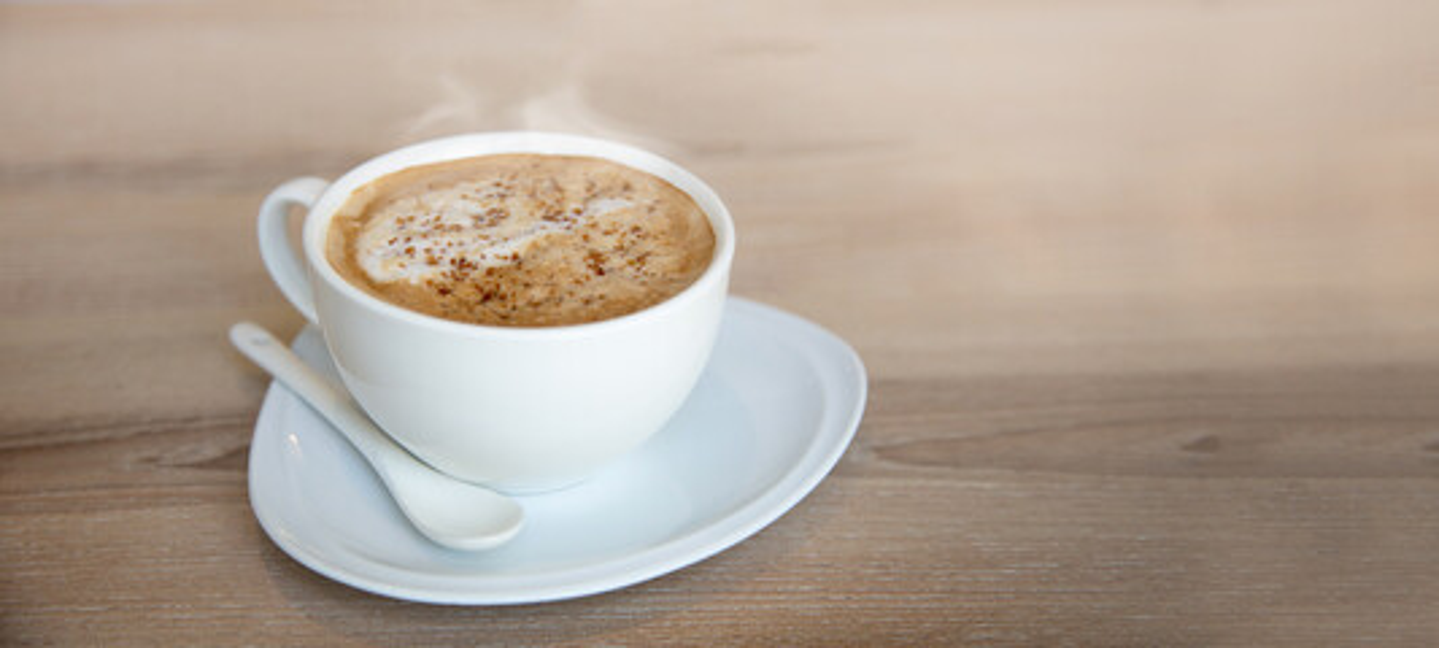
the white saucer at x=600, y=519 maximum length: 14.6 cm
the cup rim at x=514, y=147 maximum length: 10.9 cm
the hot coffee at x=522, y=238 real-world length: 9.8 cm
